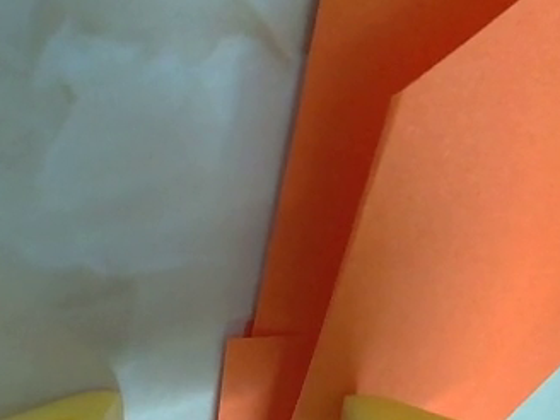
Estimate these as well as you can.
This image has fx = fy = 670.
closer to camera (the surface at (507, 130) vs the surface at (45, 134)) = the surface at (45, 134)
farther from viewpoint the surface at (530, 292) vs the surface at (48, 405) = the surface at (530, 292)
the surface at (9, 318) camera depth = 7.8 cm
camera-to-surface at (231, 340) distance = 9.5 cm
